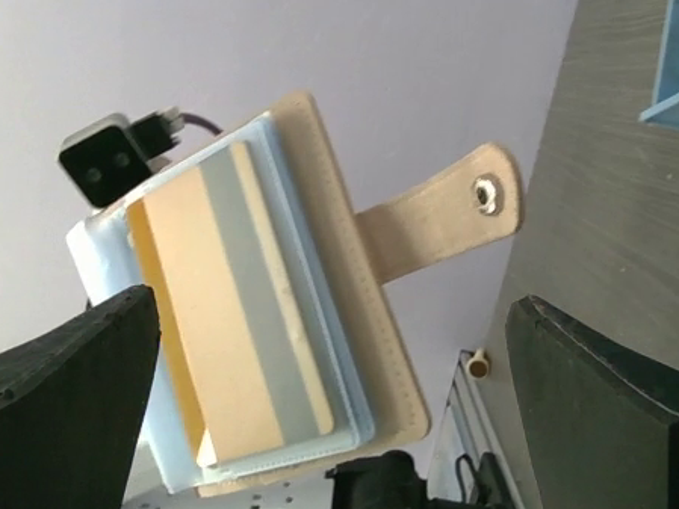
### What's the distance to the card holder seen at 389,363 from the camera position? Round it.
About 7 in

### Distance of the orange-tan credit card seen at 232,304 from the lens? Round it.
About 8 in

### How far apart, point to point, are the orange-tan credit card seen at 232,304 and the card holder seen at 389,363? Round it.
About 2 in

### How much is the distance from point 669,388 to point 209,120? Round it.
About 28 in

